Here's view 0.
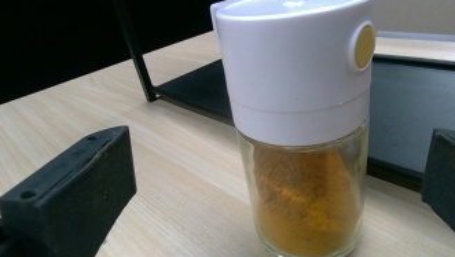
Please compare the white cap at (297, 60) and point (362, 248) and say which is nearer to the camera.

the white cap at (297, 60)

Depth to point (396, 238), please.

6.3 in

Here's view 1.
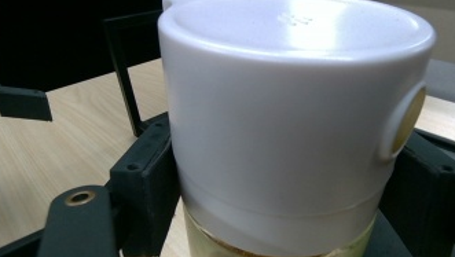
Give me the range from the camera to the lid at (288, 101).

1.7 in

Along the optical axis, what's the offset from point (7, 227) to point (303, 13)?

-7.9 in

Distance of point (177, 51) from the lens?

1.9 in

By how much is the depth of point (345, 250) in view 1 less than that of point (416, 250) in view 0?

3.4 in

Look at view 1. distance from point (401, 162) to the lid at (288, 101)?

2.0 in

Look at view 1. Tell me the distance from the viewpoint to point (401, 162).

2.9 in

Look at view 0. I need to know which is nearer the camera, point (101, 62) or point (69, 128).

point (69, 128)

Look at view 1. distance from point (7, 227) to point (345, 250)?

11.4 in

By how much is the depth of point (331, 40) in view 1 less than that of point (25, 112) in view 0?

14.8 in

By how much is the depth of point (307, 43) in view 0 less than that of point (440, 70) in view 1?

50.2 in

